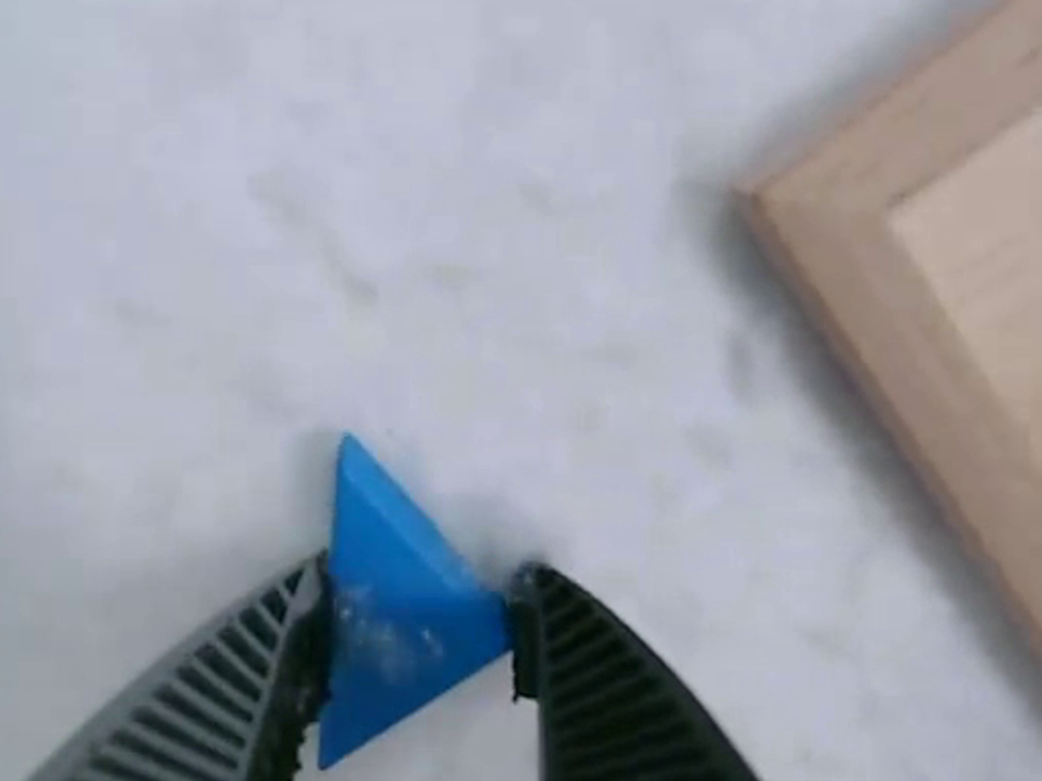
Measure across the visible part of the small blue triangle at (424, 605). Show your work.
True size ≈ 2.1 cm
Endpoints: (332, 601), (505, 609)
Size in the image = √((505 − 332)² + (609 − 601)²) = 173 px
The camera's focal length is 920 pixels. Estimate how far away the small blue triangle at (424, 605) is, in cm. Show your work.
Distance = focal length × true size / size in the image = 920 × 2.1 / 173 = 11.2 cm
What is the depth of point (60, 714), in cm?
13.2
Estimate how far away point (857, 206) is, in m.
0.100
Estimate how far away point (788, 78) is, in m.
0.098
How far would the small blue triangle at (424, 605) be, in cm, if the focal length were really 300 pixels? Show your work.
Distance = focal length × true size / size in the image = 300 × 2.1 / 173 = 3.6 cm
